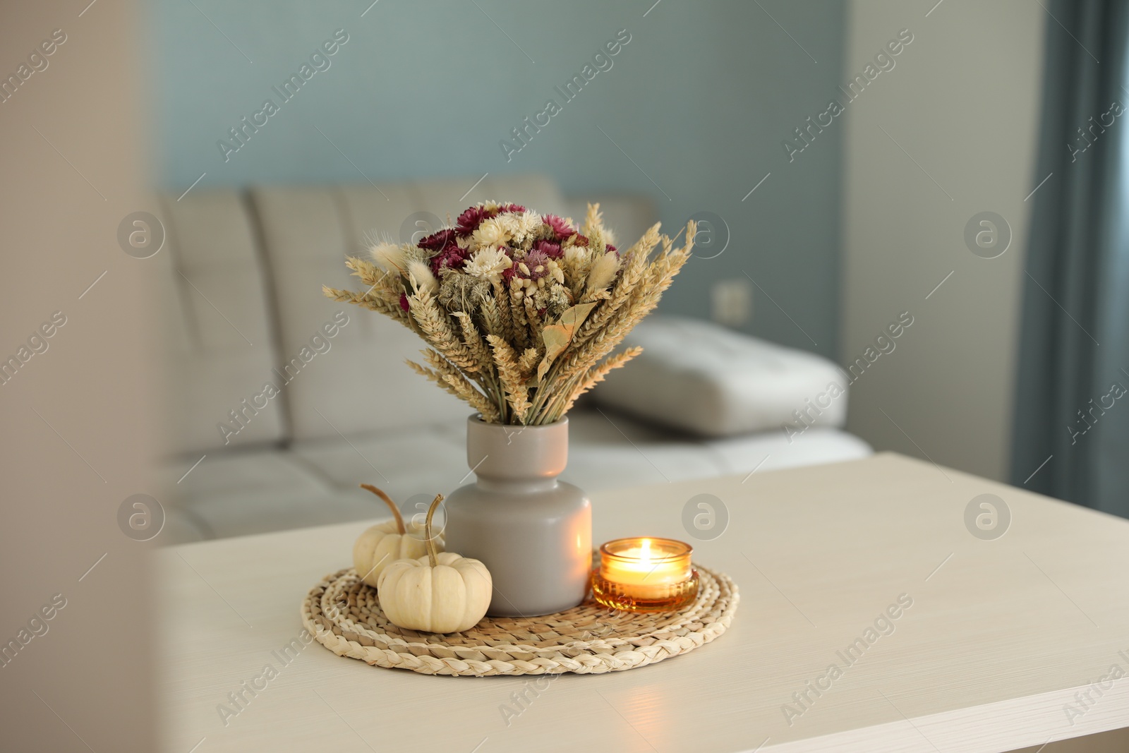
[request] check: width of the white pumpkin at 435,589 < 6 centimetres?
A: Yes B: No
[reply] B: No
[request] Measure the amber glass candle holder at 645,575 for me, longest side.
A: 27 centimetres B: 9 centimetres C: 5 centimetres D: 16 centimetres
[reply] B: 9 centimetres
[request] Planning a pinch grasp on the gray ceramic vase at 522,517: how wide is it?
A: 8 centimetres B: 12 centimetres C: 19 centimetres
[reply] B: 12 centimetres
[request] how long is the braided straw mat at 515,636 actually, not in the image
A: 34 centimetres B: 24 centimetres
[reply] A: 34 centimetres
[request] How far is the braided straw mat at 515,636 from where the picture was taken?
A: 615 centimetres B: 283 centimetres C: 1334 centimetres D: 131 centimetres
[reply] D: 131 centimetres
